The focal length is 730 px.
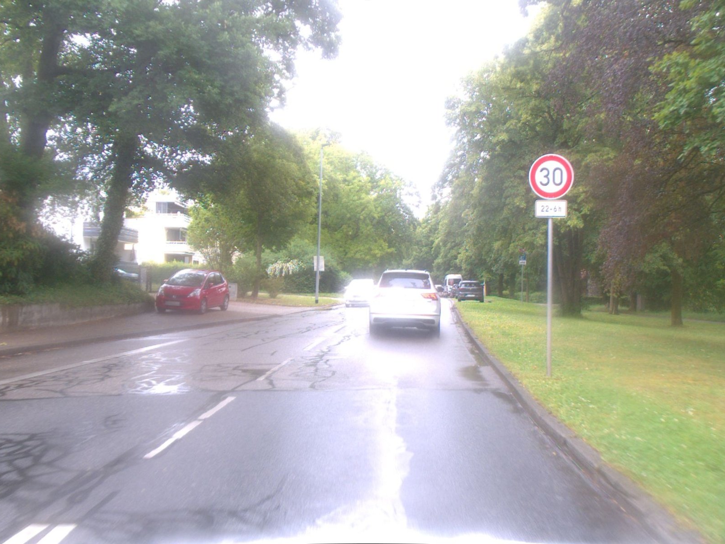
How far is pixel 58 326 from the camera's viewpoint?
19.7m

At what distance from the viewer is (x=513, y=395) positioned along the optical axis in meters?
9.22

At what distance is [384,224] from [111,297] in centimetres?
4925

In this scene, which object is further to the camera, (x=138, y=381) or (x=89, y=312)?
(x=89, y=312)

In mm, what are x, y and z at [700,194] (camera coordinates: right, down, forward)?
(8388, -1832, 18096)

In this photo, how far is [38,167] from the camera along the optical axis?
740 inches

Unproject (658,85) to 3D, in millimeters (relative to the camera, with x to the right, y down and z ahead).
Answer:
(5790, -3488, 14277)

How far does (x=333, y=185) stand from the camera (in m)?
73.5

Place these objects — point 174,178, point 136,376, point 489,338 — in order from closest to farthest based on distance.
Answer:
point 136,376 → point 489,338 → point 174,178

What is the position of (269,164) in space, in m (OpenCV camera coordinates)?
(-3.60, -3.94, 28.22)

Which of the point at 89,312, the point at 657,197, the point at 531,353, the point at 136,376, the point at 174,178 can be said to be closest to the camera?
the point at 136,376

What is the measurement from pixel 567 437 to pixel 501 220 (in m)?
25.4

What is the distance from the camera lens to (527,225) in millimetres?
30227

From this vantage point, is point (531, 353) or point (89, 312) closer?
point (531, 353)

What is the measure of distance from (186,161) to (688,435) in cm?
2475

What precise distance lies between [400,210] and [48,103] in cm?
5292

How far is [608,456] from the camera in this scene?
226 inches

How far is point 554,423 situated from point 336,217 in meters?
67.6

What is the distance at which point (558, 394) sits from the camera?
27.3 ft

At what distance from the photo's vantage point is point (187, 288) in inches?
1031

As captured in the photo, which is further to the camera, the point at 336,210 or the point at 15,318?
the point at 336,210

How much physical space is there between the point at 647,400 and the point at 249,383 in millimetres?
4954

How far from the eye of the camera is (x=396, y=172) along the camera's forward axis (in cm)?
7223
